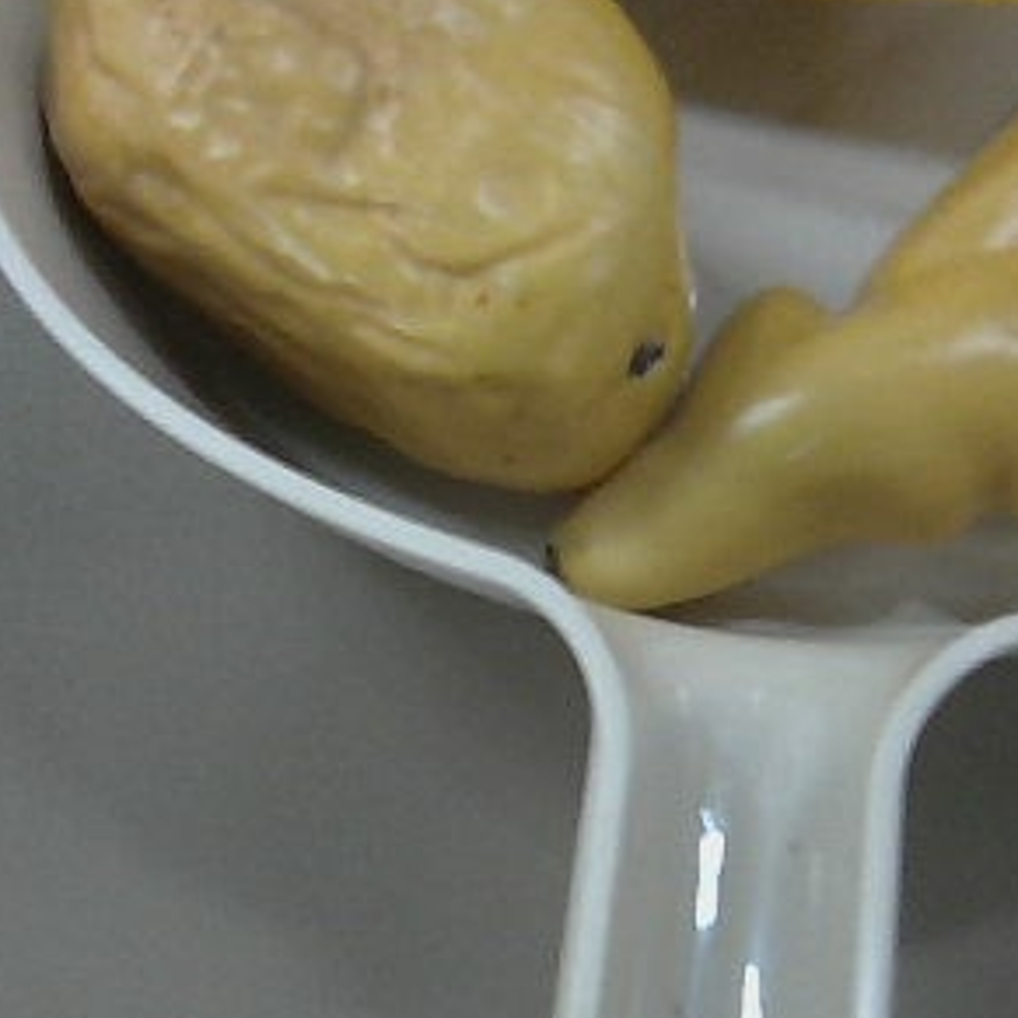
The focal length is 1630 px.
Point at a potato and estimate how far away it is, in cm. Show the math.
Pixel: (365, 120)
Endpoints: (78, 192), (676, 192)
Span in pixels = 676 − 78 = 598 px
Actual span ≈ 7.1 cm
Depth = focal length × actual span ÷ span in pixels = 1630 × 7.1 ÷ 598 = 19.4 cm
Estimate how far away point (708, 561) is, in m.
0.205
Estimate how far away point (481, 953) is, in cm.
22.3
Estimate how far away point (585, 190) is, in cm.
17.9
